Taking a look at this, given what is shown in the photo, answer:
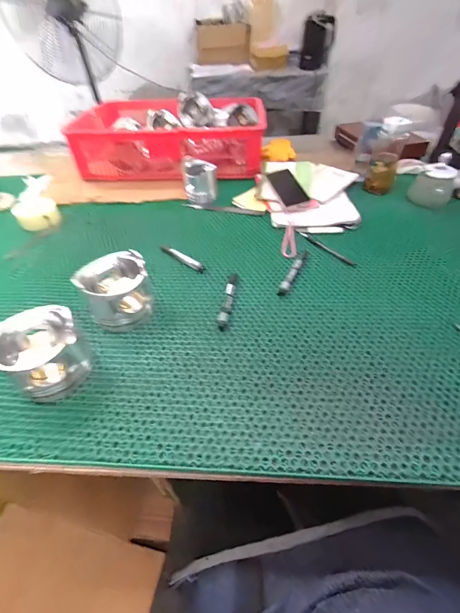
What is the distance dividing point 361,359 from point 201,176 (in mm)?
629

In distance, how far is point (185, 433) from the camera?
40.3 cm

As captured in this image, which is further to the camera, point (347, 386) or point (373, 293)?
point (373, 293)

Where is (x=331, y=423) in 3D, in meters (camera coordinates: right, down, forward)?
(0.138, 0.159, 0.407)

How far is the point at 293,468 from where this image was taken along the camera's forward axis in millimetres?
369

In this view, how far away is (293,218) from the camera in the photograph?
2.518ft

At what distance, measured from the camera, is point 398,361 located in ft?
1.543

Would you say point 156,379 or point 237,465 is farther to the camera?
point 156,379

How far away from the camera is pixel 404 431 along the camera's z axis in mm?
395

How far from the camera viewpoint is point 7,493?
0.643 m

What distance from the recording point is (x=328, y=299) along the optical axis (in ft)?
1.913

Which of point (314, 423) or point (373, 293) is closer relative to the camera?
point (314, 423)

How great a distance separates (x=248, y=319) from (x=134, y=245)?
0.358m

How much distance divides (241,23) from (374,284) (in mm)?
2097

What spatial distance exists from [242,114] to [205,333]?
72.0cm

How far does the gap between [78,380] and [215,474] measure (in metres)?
0.252

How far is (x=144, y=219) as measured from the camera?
77.2cm

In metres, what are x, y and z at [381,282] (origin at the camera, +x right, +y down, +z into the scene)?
(0.307, -0.048, 0.609)

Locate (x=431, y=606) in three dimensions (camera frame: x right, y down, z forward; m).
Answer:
(0.222, 0.332, 0.331)

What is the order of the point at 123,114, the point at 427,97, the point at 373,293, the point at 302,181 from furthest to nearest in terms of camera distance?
the point at 427,97
the point at 123,114
the point at 302,181
the point at 373,293

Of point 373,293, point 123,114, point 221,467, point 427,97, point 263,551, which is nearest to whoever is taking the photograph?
point 221,467

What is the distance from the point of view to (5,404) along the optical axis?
441 mm

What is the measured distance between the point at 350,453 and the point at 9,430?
457 mm
